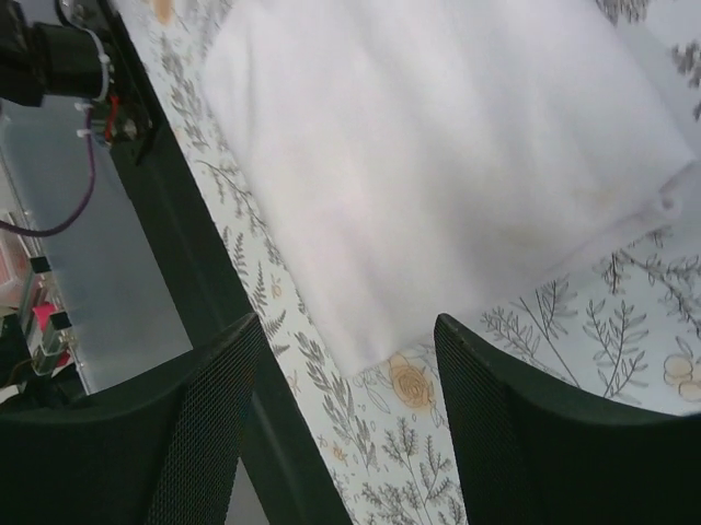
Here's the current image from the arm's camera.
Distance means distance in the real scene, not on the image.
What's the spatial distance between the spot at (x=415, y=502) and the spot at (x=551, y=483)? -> 240 millimetres.
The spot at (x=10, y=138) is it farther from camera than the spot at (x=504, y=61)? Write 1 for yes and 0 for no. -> 1
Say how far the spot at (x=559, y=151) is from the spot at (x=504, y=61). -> 42 millimetres.
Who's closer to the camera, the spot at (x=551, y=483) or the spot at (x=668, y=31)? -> The spot at (x=551, y=483).
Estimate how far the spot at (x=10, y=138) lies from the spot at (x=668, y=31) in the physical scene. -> 950 millimetres.
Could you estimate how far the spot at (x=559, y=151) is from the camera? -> 162 millimetres.
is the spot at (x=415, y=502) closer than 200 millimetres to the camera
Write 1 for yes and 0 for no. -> 0
